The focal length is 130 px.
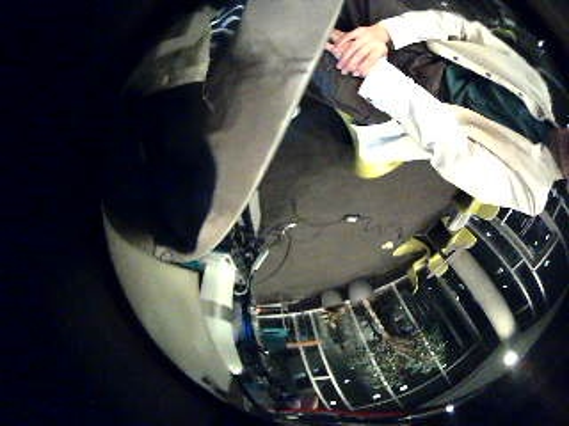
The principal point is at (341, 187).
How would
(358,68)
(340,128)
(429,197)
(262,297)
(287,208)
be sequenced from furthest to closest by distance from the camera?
(262,297), (429,197), (287,208), (340,128), (358,68)

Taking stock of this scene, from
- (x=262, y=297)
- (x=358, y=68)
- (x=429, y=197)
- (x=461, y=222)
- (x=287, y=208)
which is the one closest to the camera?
(x=358, y=68)

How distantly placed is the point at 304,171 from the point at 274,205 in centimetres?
38.3

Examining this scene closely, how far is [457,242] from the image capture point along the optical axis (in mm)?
1997

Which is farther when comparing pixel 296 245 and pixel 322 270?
pixel 322 270

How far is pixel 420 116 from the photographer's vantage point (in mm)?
223

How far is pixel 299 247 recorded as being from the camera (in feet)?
4.510

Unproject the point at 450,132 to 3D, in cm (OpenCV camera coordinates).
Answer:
(22.4, -11.4, 21.1)

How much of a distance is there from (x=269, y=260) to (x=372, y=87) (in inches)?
72.16

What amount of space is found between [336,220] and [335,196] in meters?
0.307

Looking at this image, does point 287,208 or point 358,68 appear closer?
point 358,68

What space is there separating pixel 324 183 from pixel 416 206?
1322mm

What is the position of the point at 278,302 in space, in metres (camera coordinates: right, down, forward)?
(-1.396, 2.544, 2.165)

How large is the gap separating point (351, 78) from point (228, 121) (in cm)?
26.1

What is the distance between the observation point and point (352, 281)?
2389mm

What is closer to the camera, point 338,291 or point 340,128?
point 340,128

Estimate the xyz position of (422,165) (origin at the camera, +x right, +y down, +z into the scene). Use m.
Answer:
(0.863, -0.232, 1.283)

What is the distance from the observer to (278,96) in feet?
0.345

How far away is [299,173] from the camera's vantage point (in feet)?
3.099

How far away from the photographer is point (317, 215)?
1.202 meters

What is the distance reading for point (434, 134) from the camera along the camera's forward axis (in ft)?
0.745

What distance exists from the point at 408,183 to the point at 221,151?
1503mm

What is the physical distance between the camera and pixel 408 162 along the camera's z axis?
119.8cm
